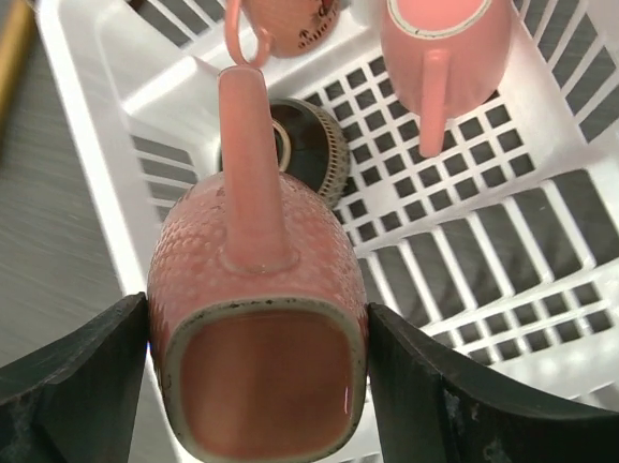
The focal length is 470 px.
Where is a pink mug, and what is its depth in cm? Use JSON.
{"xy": [445, 38], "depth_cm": 25.2}
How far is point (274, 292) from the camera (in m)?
0.105
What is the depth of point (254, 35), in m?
0.363
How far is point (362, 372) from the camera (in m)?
0.115
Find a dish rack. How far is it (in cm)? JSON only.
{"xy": [533, 238], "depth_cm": 33.3}
